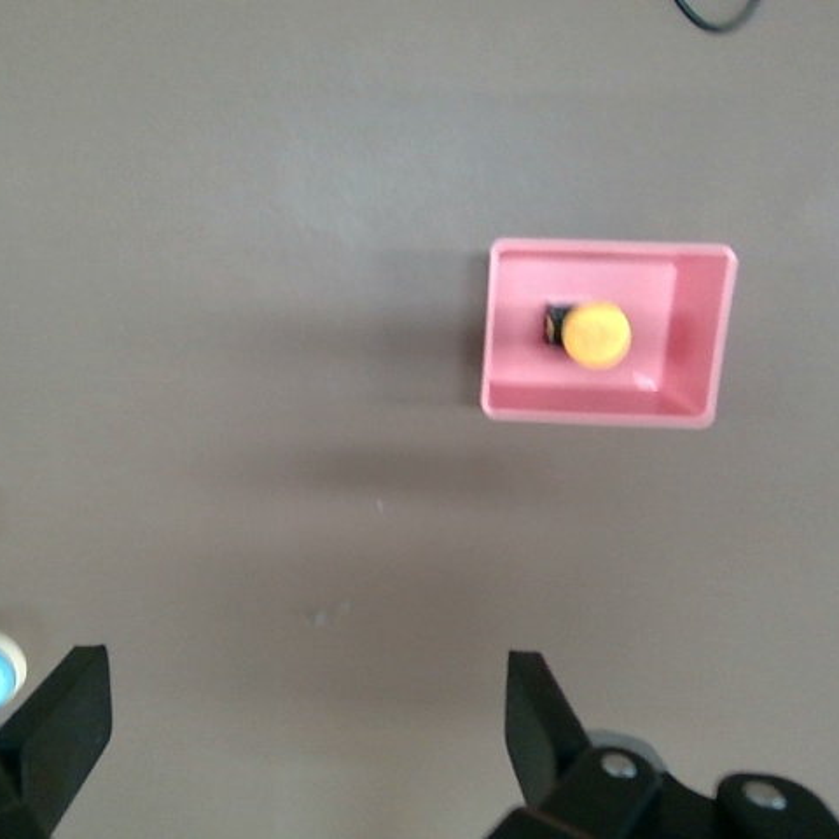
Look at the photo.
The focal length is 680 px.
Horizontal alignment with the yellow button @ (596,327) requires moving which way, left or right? Right
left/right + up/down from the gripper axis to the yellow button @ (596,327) Right by 15.5 cm, up by 8.8 cm
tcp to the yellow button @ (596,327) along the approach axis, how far 24.8 cm
